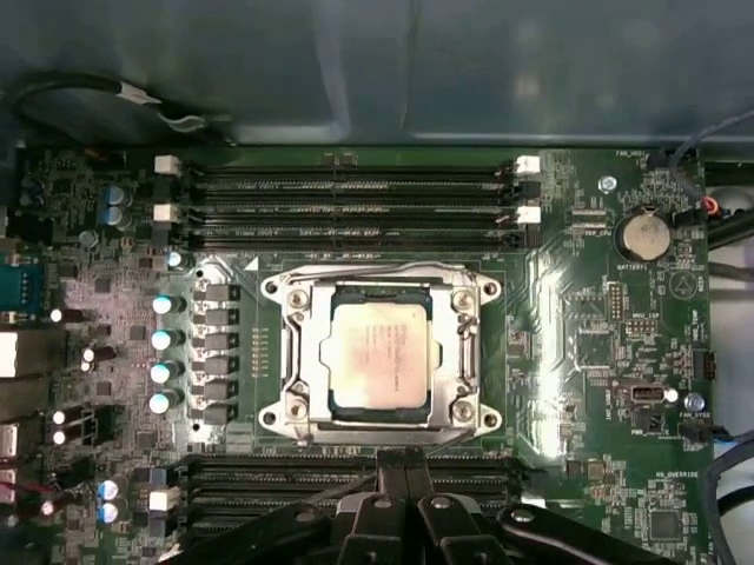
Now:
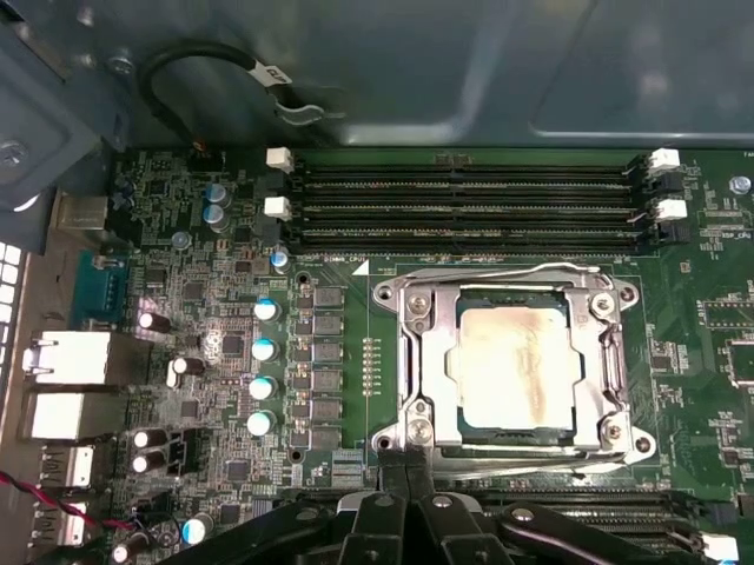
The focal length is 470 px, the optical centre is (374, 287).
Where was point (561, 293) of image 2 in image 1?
[427, 289]
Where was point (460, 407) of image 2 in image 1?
[331, 390]
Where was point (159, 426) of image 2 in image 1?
[79, 403]
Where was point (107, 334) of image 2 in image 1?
[15, 334]
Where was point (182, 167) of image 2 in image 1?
[85, 167]
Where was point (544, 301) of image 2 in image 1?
[413, 296]
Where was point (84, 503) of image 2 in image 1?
[13, 469]
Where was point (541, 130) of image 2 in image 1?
[416, 132]
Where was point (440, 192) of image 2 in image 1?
[322, 193]
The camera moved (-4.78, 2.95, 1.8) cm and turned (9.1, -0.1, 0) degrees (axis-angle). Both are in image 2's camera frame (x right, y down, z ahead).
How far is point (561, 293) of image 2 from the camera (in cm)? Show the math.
Same point in image 1: (427, 289)
Lens distortion: small
Corrected for the turn = (427, 289) rotated by (-9.1, 0.1, 0) degrees = (429, 364)
Parallax in x = 429 - 561 = -132 px
Pixels from centre = 429 - 374 = 55 px
Depth = (focal length * move right - pixels from centre * move ahead) / parallax = (470 * (-4.78) - 55 * 1.8) / (-132) = (-2246.6 - 99) / (-132) = -2345.6 / (-132) = 17.8 cm
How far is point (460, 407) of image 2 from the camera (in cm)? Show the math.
Same point in image 1: (331, 390)
Lens distortion: small
Corrected for the turn = (331, 390) rotated by (-9.1, 0.1, 0) degrees = (330, 472)
Parallax in x = 330 - 460 = -130 px
Pixels from centre = 330 - 374 = -44 px
Depth = (focal length * move right - pixels from centre * move ahead) / parallax = (470 * (-4.78) - (-44) * 1.8) / (-130) = (-2246.6 - (-79.2)) / (-130) = -2167.4 / (-130) = 16.7 cm
